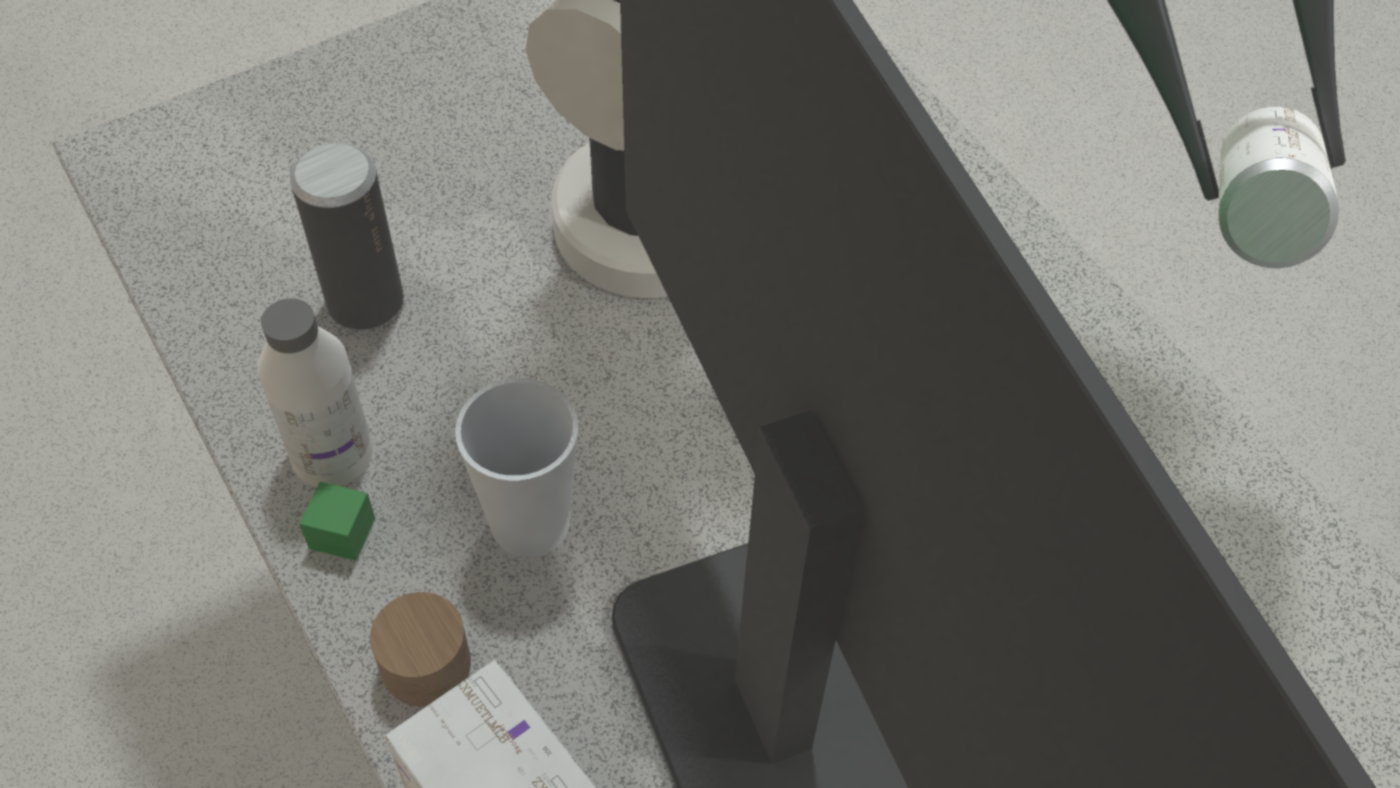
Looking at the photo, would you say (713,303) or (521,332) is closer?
(713,303)

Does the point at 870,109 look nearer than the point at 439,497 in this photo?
Yes

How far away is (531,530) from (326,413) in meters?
0.14

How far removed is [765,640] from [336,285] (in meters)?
0.40

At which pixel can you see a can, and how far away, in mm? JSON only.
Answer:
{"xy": [348, 235], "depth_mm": 960}

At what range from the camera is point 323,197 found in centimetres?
93.5

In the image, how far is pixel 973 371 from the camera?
0.50 m

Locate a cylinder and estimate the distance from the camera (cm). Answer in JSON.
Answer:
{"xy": [420, 647], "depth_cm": 86.8}

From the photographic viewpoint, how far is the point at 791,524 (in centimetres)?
67.0

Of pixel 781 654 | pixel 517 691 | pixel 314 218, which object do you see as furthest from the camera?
pixel 314 218

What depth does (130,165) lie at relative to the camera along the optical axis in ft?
3.69

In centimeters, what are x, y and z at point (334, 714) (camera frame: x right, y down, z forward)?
(-37.3, 32.7, 156.1)

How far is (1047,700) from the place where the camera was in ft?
1.72

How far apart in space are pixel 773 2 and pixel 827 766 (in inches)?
18.29

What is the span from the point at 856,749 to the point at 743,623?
0.11 m

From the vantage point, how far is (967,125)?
6.734 feet

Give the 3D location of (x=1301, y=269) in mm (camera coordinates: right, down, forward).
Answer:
(757, -157, 1923)

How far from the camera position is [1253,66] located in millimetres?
2129

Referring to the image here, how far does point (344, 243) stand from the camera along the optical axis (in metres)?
0.96
